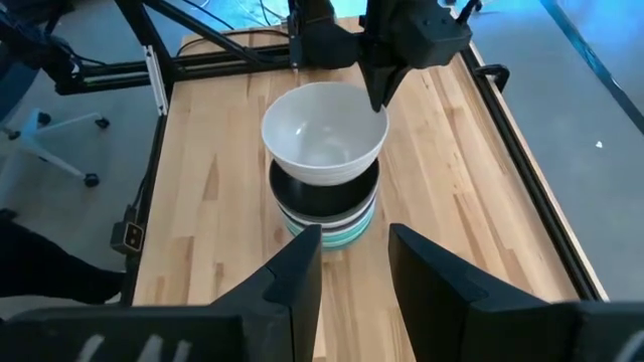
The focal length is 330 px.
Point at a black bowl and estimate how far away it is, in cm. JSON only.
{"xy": [318, 201], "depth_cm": 42.5}
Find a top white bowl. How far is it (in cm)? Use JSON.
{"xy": [325, 130], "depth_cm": 44.8}
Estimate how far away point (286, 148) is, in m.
0.42
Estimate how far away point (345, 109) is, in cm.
43.7
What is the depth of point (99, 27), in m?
2.42
